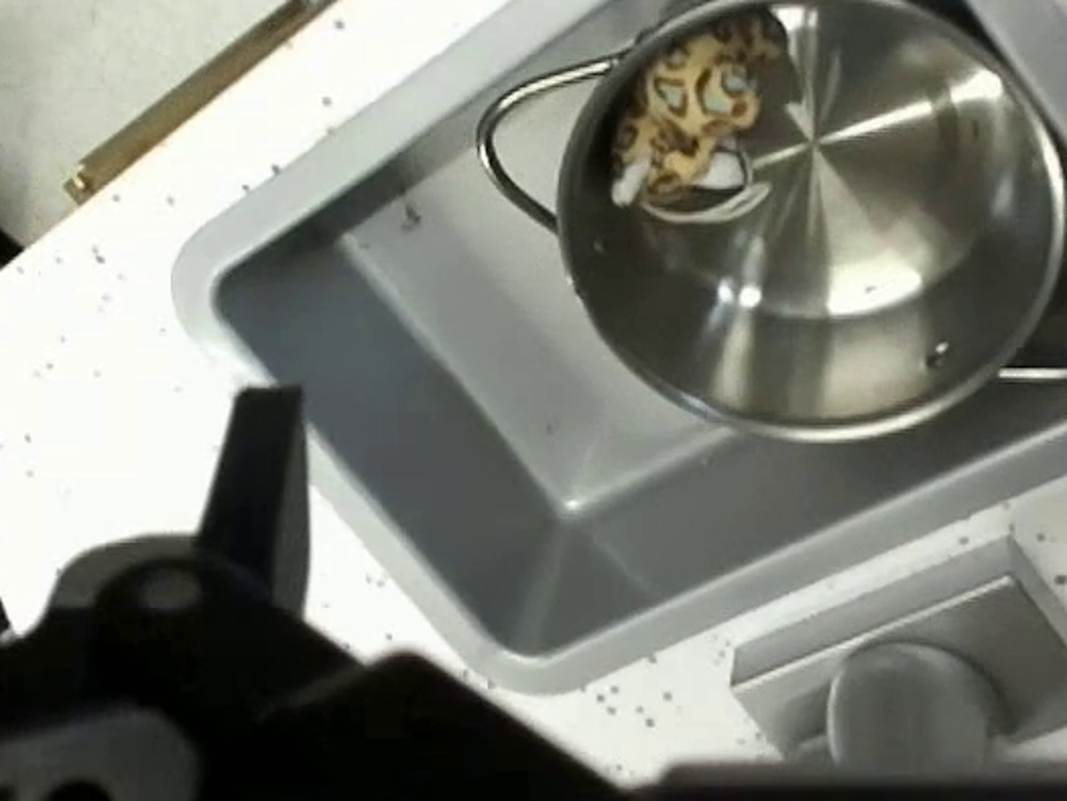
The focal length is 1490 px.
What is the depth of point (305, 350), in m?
0.489
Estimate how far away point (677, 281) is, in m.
0.440
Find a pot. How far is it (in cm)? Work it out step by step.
Position in the image: (891, 318)
Edge pixels: (559, 199), (1066, 226)
Size in the image = √((1066 − 559)² + (226 − 199)²) = 508 px
Real size ≈ 13.3 cm
Distance = focal length × real size / size in the image = 1490 × 13.3 / 508 = 39.0 cm
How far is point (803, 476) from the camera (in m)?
0.456
